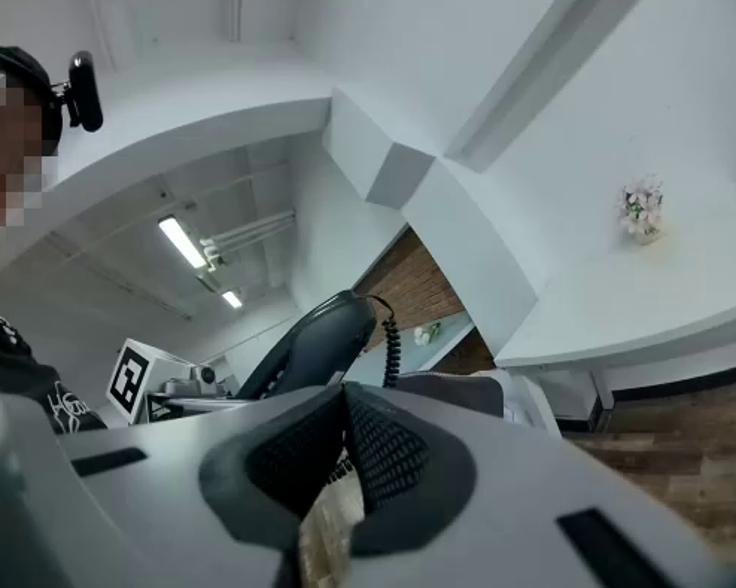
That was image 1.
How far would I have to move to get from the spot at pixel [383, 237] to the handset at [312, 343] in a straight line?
Approx. 1.50 m.

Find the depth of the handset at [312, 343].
Approx. 0.17 m.

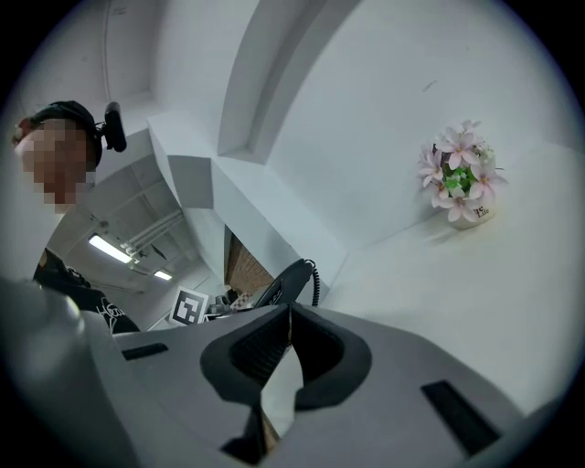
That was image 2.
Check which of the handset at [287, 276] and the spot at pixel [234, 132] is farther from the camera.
The spot at pixel [234, 132].

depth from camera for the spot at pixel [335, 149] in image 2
Approx. 0.38 m.

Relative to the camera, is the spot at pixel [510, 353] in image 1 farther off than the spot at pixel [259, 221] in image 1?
No.

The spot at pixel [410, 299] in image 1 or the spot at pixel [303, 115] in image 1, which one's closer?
The spot at pixel [303, 115] in image 1.

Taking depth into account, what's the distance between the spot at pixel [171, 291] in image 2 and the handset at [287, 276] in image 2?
Approx. 6.08 m.

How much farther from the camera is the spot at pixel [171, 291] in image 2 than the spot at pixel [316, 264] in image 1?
0.77 m.

